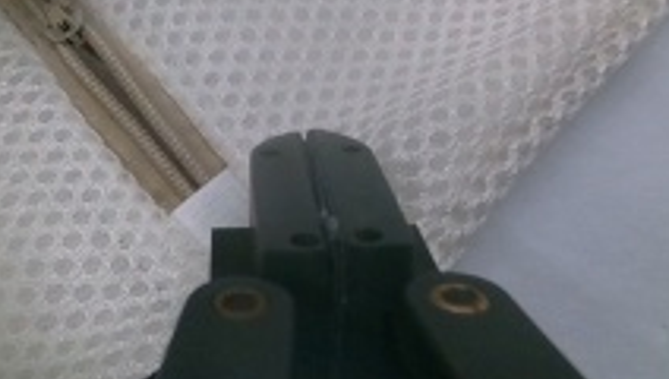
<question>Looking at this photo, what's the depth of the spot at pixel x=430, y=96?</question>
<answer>10.5 centimetres</answer>
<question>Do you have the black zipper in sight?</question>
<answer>No</answer>
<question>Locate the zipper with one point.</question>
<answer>x=102, y=90</answer>
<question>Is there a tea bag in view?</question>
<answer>No</answer>
